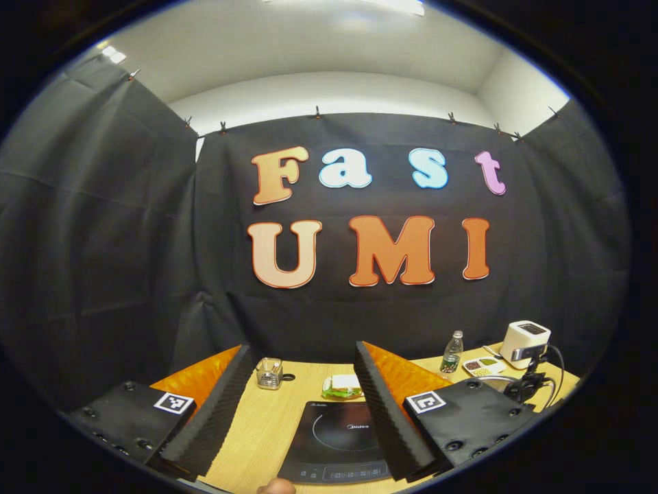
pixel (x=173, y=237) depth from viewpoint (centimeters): 71.8
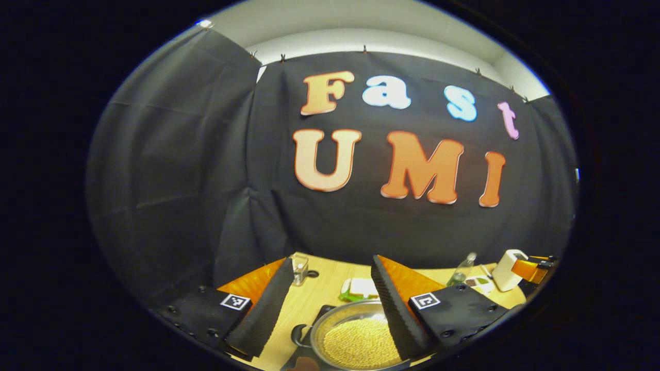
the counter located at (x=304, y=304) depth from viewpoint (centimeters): 38.1
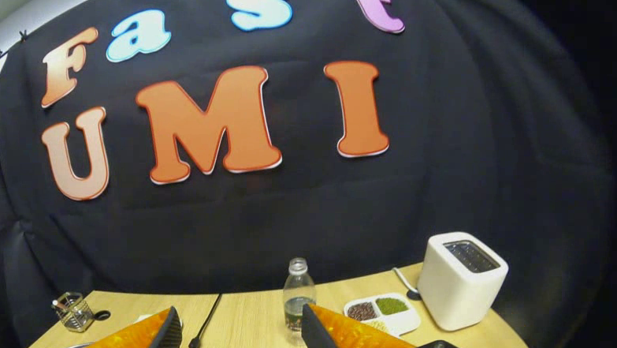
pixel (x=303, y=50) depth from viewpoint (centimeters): 60.3
